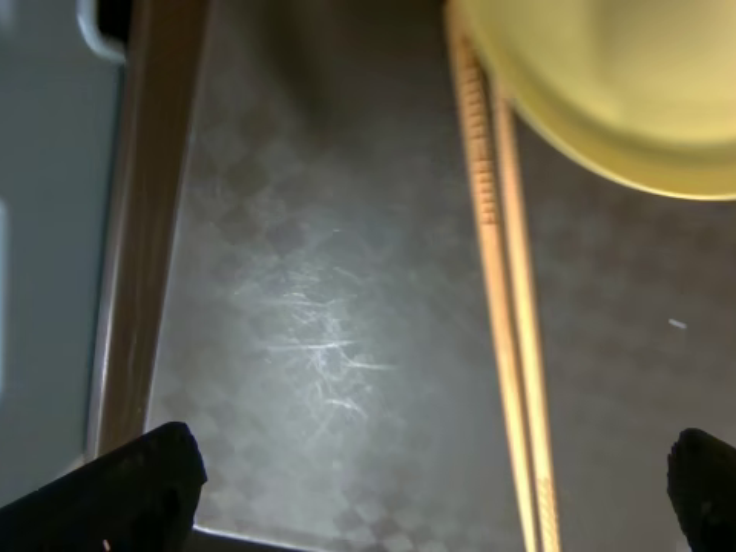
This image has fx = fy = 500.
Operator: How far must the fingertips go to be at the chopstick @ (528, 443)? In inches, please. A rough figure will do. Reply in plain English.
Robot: The gap is 5 inches.
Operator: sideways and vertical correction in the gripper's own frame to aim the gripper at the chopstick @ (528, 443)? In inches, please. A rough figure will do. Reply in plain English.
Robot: The gripper should go 2 inches to the right and 4 inches down.
